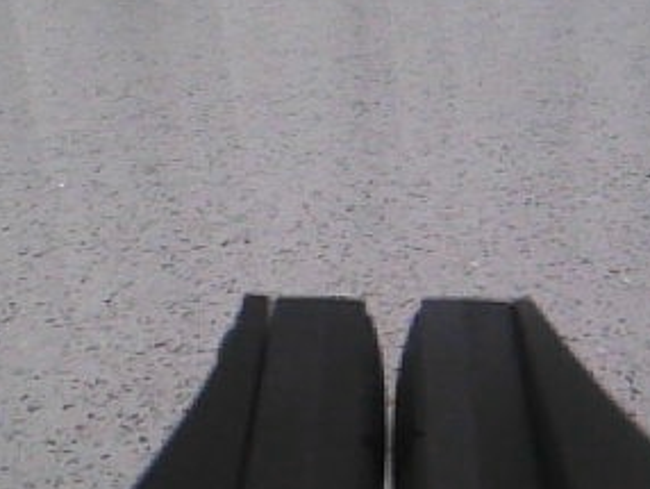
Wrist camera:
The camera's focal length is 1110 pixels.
[request] Can you tell how far the spot at pixel (230, 483) is from the camera? Round it. Tell me briefly.
[reply] I'd say 8 cm.
[request] What's the z-distance of the spot at pixel (123, 399) from the camera? Round it. Tell me briefly.
[reply] Looks like 29 cm.
[request] Determine whether the spot at pixel (71, 117) or the spot at pixel (82, 192) is closer to the camera. Tell me briefly.
[reply] The nearer one is the spot at pixel (82, 192).
